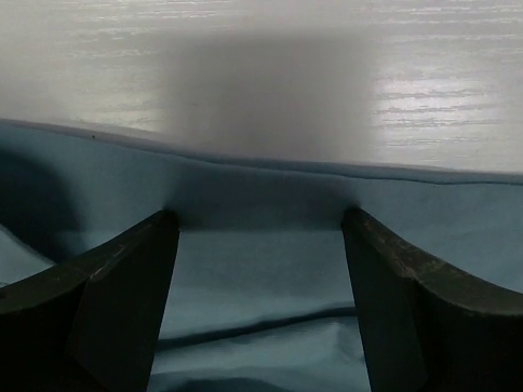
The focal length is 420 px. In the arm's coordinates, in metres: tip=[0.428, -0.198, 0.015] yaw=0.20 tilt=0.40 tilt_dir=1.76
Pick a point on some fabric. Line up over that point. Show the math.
Fabric: at (262, 345)
Where the gripper would land: (258, 214)
Gap right in the image ≈ -0.001 m
Gap up in the image ≈ -0.058 m
Image right, in the arm's axes = (cos(yaw), sin(yaw)) = (cos(0.20), sin(0.20)) = (0.980, 0.199)
Image up, in the arm's axes = (-sin(yaw), cos(yaw)) = (-0.199, 0.980)
Move = gap right × image right + gap up × image up = -0.001 × (0.980, 0.199) + (-0.058) × (-0.199, 0.980) = (0.011, -0.057) m
Target = tip + move = (0.428, -0.198) + (0.011, -0.057) = (0.439, -0.255) m
Length of the move = √(0.011² + (-0.057)²) = 0.058 m
Already lined up (within 0.02 m)? 0.058 ≥ 0.02, so no
